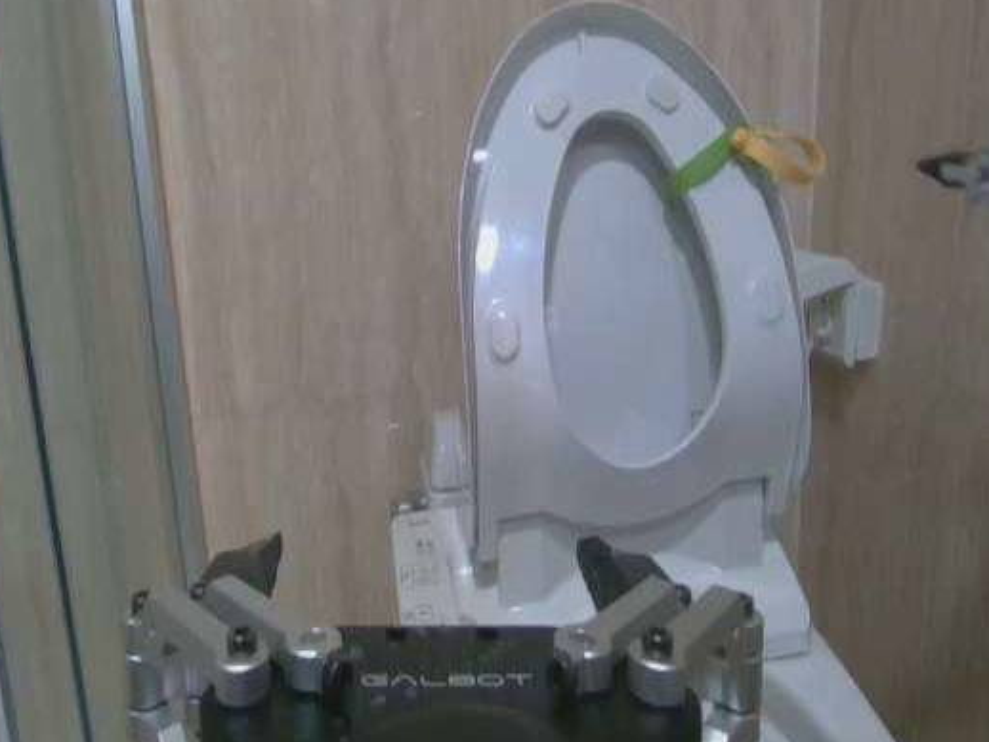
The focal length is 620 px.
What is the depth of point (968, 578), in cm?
83.8
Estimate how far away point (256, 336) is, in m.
1.008
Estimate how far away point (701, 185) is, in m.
0.699
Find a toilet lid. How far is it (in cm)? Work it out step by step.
Pixel: (636, 357)
Opposite edges: (462, 285), (792, 270)
Size in the image = √((792 − 462)² + (285 − 270)²) = 330 px
Real size ≈ 37.1 cm
Distance from the camera = focal length × real size / size in the image = 620 × 37.1 / 330 = 69.7 cm
